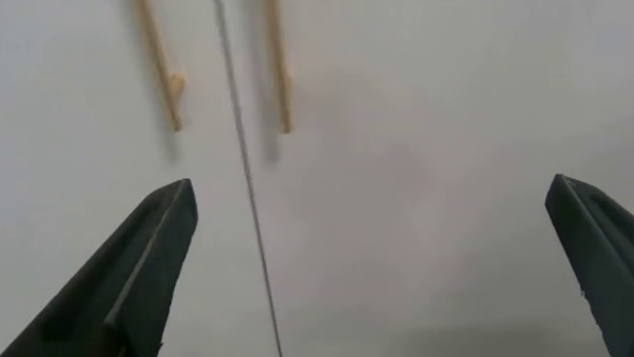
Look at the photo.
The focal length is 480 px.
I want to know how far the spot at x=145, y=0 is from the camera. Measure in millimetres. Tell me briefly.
319 millimetres, roughly.
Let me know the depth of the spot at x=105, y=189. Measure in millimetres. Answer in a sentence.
Its depth is about 419 millimetres.
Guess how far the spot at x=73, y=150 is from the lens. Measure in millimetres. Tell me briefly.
Somewhere near 397 millimetres.
